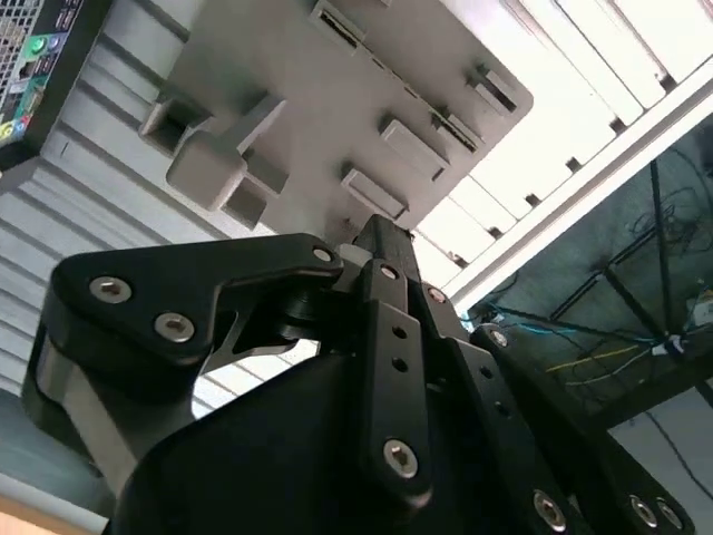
| direct distance the surface at (320, 265)–the surface at (52, 340) (cm) | 6 |
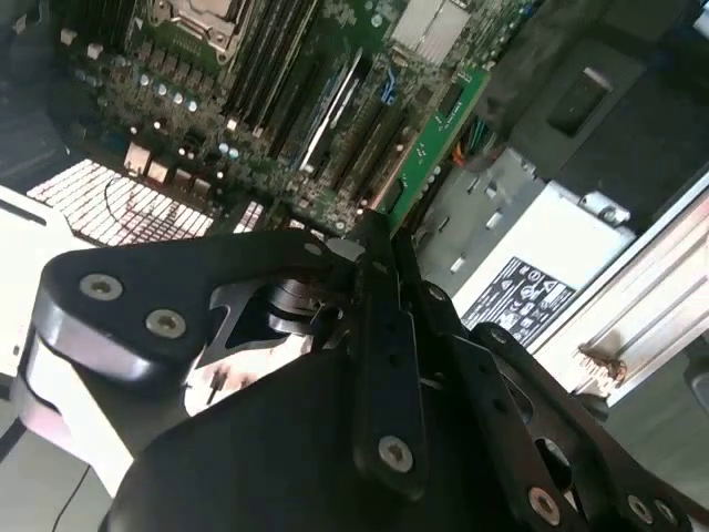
| direct distance the surface at (392, 374)–the surface at (671, 40) (cm) | 23 |
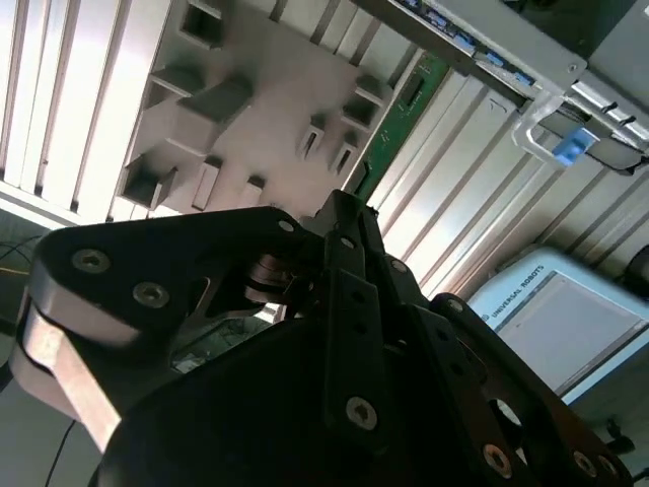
| direct distance the surface at (294, 259)–the surface at (52, 453) (cm) | 181 |
